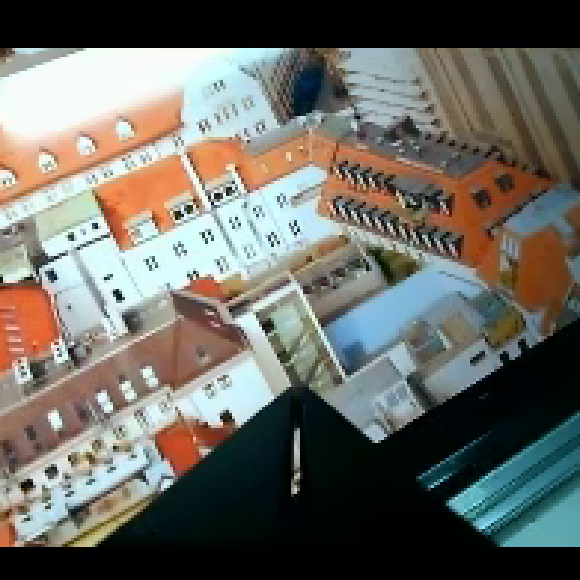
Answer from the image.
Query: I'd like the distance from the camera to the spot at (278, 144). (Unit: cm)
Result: Depth: 47.5 cm.
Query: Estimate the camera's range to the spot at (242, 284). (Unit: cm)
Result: 45.1 cm from the camera.
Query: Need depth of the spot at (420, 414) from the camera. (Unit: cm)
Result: The camera is 48.4 cm from the spot at (420, 414).
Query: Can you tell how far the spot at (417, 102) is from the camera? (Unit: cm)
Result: About 51.1 cm.
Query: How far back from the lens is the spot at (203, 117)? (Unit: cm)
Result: Roughly 46.1 cm.
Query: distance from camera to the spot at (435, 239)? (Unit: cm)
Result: Approximately 50.0 cm.
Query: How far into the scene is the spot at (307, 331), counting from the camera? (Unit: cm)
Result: 45.9 cm from the camera.
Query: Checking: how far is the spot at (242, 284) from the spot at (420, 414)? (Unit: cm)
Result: Straight line: 15.2 cm.
